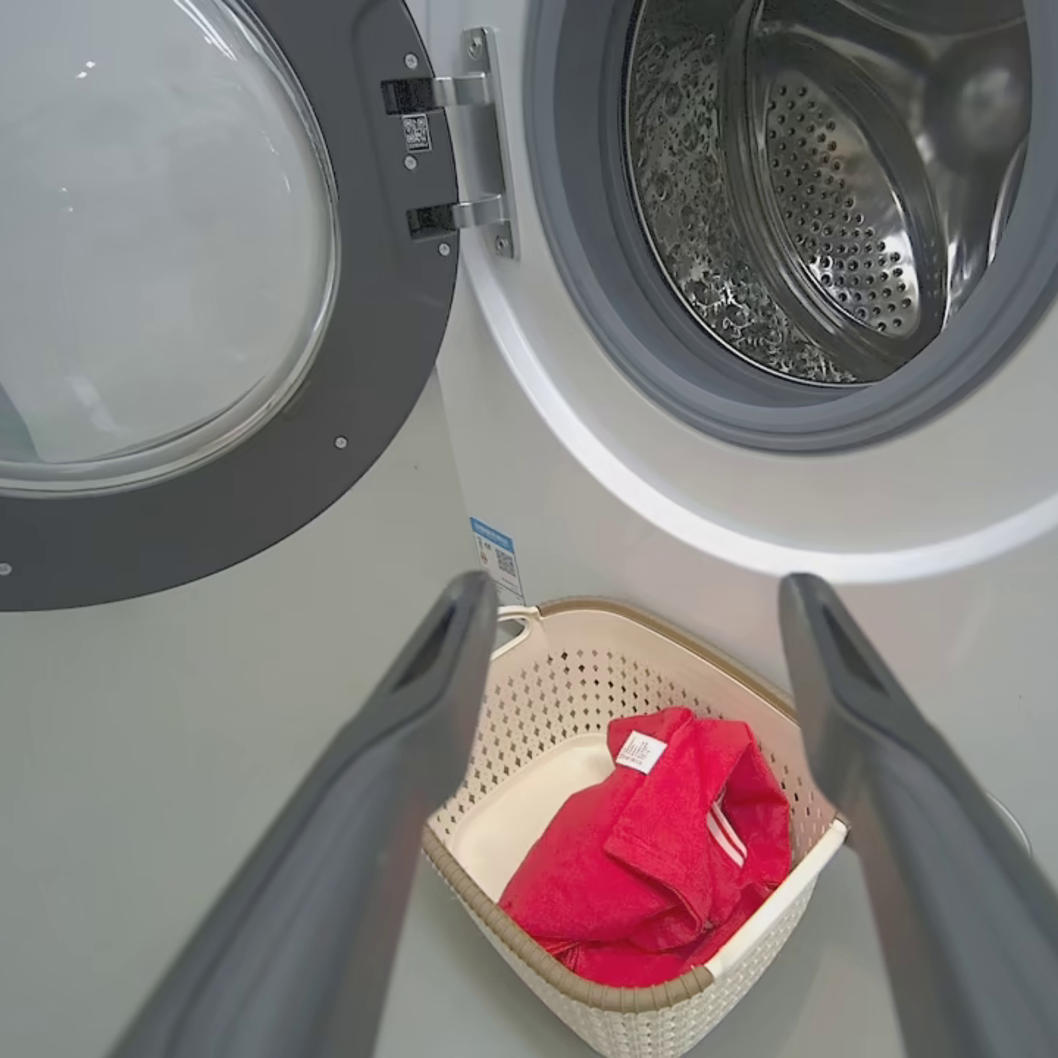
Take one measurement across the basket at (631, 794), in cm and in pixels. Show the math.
Real size ≈ 23.9 cm
Edges: (519, 974), (719, 654)
Size in the image = √((719 - 519)² + (974 - 654)²) = 377 px
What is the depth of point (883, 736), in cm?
7.5
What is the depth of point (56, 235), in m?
0.335
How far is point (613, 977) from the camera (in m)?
0.426
